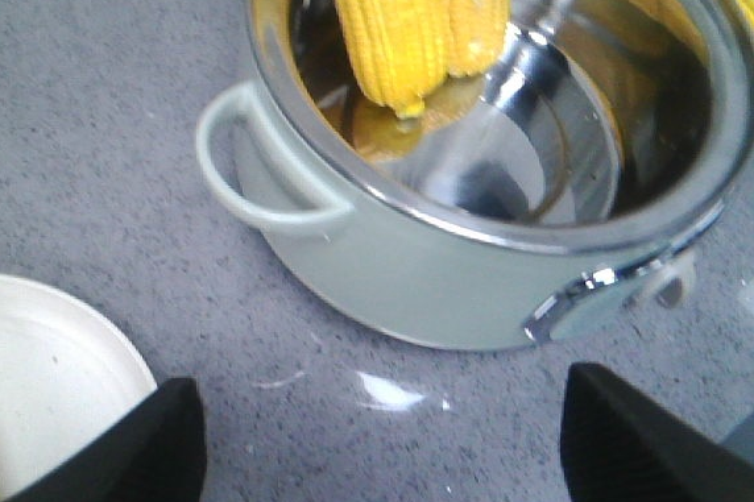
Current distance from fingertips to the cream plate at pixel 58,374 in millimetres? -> The fingertips are 246 mm from the cream plate at pixel 58,374.
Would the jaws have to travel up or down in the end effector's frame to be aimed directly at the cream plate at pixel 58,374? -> In the gripper frame, pointing straight at the cream plate at pixel 58,374 requires the gripper to move down.
